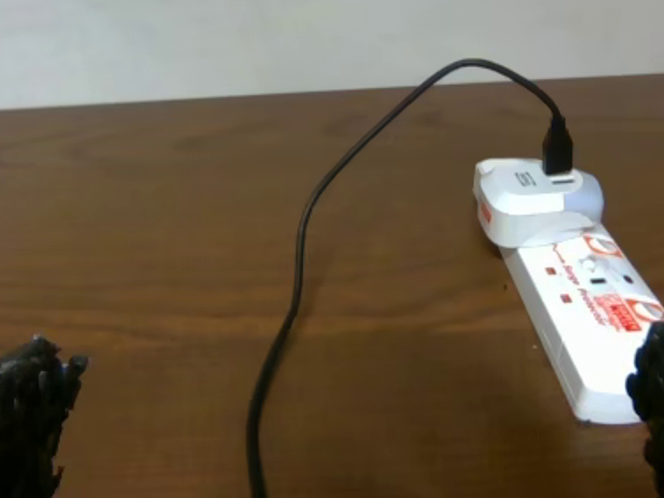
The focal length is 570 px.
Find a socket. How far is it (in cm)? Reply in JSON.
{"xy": [596, 312], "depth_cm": 28.9}
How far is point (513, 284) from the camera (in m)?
0.346
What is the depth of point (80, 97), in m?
0.612
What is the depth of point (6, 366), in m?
0.085
